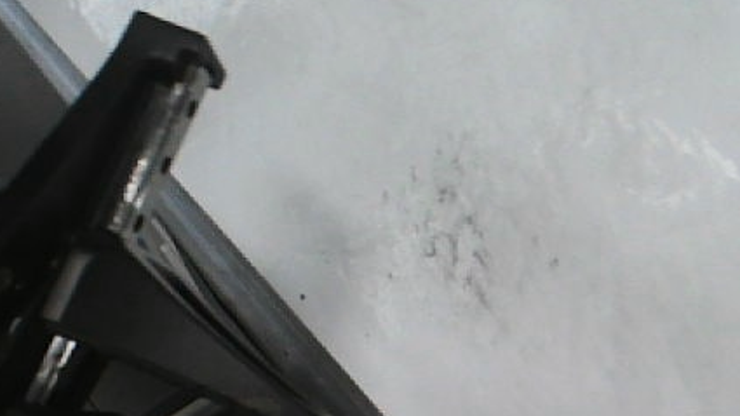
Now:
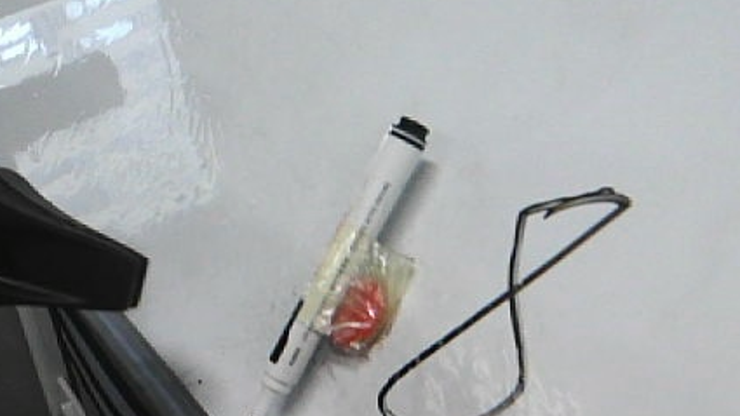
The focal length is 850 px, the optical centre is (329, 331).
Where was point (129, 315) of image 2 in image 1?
[201, 208]
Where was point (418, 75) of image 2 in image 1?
out of view
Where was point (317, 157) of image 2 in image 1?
out of view
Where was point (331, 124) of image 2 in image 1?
out of view
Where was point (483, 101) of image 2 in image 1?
out of view
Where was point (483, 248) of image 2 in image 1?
[724, 102]
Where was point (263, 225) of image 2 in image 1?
[357, 79]
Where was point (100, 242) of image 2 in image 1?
moved
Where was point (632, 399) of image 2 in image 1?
out of view
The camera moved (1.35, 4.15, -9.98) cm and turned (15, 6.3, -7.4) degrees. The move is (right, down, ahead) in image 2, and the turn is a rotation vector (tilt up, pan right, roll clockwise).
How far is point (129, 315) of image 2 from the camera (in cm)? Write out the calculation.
In image 1: (201, 208)
Lens distortion: small
With the camera's turn undone = (201, 208) rotated by (-15, -6.3, 7.4) degrees = (107, 409)
Disparity in y = 409 − 315 = 94 px
Pixels from centre = 409 − 331 = 78 px
Depth = (focal length × move down − pixels from centre × move ahead) ÷ disparity = (850 × 4.15 − 78 × (-9.98)) ÷ 94 = (3527.5 − (-778.44)) ÷ 94 = 4305.94 ÷ 94 = 45.8 cm
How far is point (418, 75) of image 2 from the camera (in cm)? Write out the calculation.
In image 1: out of view, so can't triangulate
Estimated depth ≈ 35.1 cm
